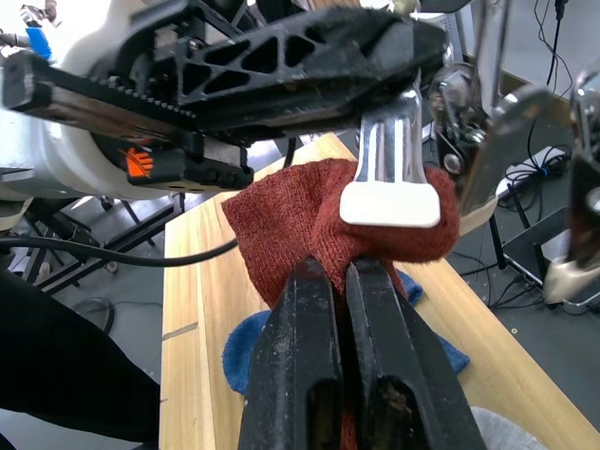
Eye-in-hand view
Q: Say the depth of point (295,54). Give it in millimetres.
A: 93 millimetres
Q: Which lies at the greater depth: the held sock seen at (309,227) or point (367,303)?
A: the held sock seen at (309,227)
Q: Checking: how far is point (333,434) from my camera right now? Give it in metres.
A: 0.059 metres
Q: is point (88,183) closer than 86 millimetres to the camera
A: nope
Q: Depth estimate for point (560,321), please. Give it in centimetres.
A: 81.6 centimetres
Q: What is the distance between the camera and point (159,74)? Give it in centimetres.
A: 11.3 centimetres
